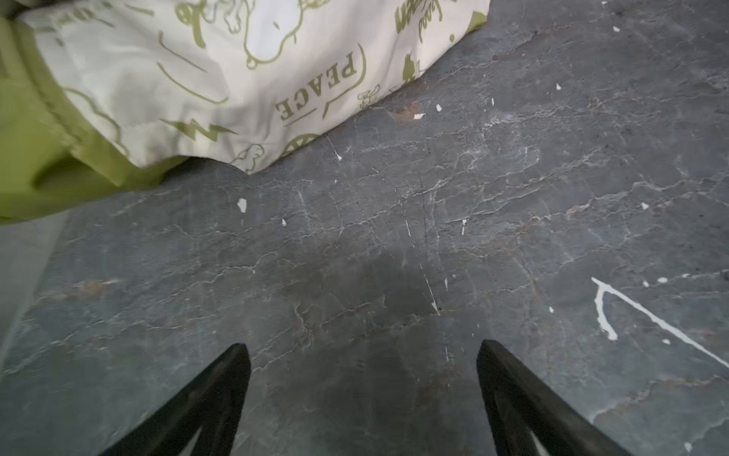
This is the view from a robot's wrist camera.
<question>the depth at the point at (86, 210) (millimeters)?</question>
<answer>193 millimetres</answer>
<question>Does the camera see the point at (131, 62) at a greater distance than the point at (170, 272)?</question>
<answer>no</answer>
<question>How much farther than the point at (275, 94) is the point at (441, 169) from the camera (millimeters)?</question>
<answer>40 millimetres</answer>
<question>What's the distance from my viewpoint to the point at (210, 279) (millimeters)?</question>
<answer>156 millimetres</answer>
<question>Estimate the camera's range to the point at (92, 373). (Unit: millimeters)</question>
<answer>150 millimetres</answer>
